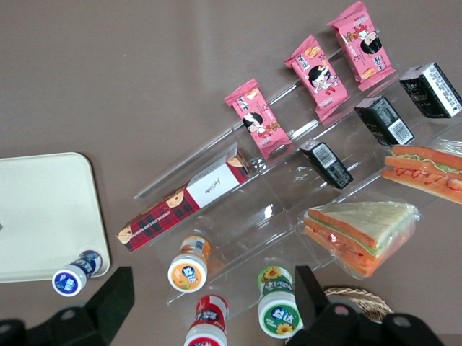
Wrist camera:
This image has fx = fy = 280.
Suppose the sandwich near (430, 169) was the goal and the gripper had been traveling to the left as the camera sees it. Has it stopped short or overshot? overshot
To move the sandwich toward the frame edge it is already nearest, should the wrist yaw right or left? left
